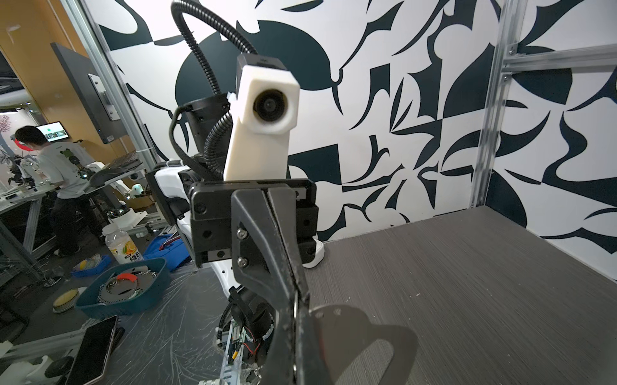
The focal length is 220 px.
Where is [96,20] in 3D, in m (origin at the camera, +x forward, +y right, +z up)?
(0.508, -0.464, 0.385)

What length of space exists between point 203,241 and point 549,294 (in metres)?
0.69

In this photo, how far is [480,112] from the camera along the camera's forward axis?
667 mm

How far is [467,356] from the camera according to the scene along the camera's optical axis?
393 mm

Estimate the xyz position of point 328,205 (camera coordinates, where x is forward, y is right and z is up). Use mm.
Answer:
(762, 120, -36)

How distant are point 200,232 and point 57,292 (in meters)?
3.04

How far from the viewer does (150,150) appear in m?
0.62

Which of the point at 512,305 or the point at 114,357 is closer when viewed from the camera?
the point at 512,305

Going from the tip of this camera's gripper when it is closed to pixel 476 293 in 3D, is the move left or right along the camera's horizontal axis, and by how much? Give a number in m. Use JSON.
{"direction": "right", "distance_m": 0.414}

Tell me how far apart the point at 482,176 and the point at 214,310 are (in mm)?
938

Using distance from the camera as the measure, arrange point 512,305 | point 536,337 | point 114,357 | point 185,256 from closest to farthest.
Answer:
point 536,337 < point 512,305 < point 114,357 < point 185,256

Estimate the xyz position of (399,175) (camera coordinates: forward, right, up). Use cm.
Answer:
(73.4, 35.8, 6.0)

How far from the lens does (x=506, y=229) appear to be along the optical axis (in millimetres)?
624

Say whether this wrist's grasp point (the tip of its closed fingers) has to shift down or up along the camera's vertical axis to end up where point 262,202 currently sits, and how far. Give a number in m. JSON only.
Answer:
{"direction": "up", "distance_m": 0.046}

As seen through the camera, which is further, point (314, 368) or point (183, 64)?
point (183, 64)

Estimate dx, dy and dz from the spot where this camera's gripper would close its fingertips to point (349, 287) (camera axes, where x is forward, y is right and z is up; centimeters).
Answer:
(47.3, 14.5, -17.9)

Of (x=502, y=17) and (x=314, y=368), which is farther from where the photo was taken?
(x=502, y=17)

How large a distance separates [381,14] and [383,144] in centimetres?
31.8

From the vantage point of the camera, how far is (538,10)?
519 mm

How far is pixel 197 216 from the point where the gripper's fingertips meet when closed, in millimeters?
91

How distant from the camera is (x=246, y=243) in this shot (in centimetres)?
14.9

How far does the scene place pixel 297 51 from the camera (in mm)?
560

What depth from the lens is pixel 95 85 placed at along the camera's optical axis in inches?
22.63

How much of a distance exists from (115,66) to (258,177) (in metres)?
0.64

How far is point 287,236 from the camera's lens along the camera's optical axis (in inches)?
4.99

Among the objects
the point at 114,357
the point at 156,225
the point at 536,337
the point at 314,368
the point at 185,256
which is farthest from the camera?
the point at 156,225

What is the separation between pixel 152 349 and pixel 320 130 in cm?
69.6
